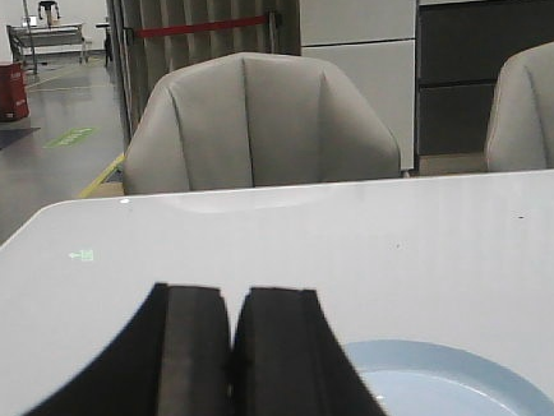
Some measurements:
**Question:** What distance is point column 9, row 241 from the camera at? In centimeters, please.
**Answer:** 78.2 cm.

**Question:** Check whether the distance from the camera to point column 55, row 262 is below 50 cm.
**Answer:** No.

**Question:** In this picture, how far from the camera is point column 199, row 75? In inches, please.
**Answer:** 46.4 in.

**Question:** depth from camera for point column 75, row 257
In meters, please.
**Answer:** 0.718 m.

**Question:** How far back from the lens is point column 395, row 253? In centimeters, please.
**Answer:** 67.4 cm.

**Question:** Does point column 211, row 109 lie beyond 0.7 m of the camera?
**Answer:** Yes.

